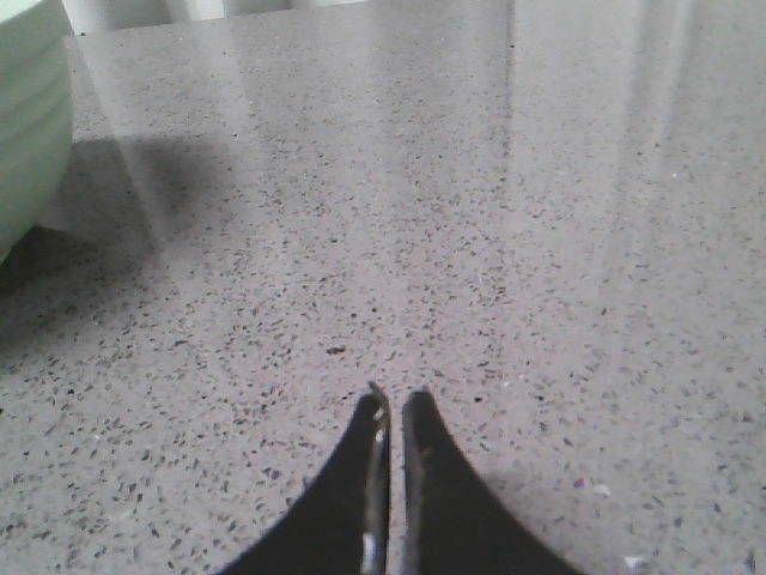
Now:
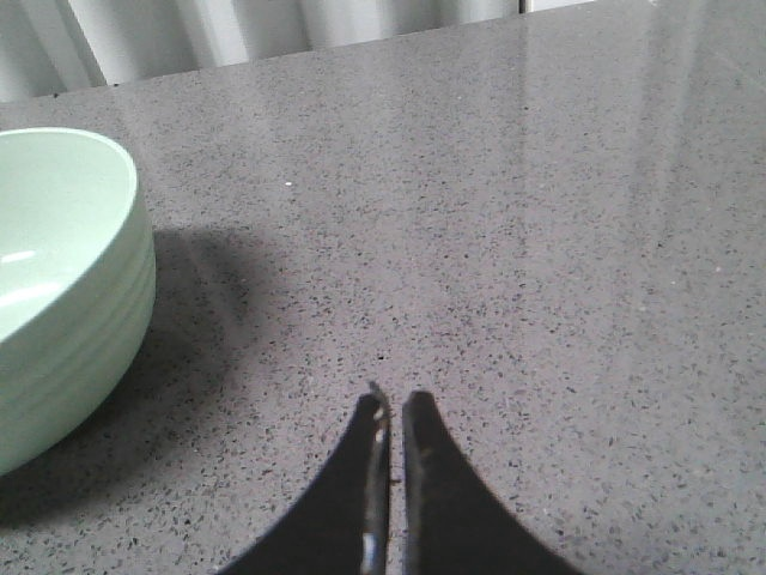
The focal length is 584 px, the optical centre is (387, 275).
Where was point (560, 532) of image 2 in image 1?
[540, 397]
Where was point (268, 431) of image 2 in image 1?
[189, 306]
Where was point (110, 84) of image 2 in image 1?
[77, 33]
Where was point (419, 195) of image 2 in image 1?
[392, 110]
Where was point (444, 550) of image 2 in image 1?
on the gripper
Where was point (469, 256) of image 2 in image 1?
[444, 157]
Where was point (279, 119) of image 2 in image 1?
[249, 56]
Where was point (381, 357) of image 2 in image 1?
[334, 240]
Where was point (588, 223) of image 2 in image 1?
[577, 129]
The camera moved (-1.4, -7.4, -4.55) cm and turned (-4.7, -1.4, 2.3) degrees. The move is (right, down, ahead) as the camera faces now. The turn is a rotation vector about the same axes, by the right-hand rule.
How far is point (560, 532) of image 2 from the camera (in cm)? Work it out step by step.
In image 1: (540, 397)
Lens distortion: small
With the camera's turn undone = (540, 397) rotated by (4.7, 1.4, -2.3) degrees = (557, 342)
Parallax in y = 342 - 532 = -190 px
Pixels from centre = 342 - 275 = 67 px
Depth = (focal length · move down - pixels from centre · move ahead) / parallax = (584 · (-7.4) - 67 · (-4.55)) / (-190) = (-4321.6 - (-304.85)) / (-190) = -4016.75 / (-190) = 21.1 cm
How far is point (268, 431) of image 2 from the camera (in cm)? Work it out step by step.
In image 1: (189, 306)
Lens distortion: small
With the camera's turn undone = (189, 306) rotated by (4.7, 1.4, -2.3) degrees = (206, 266)
Parallax in y = 266 - 431 = -165 px
Pixels from centre = 266 - 275 = -9 px
Depth = (focal length · move down - pixels from centre · move ahead) / parallax = (584 · (-7.4) - (-9) · (-4.55)) / (-165) = (-4321.6 - 40.95) / (-165) = -4362.55 / (-165) = 26.4 cm
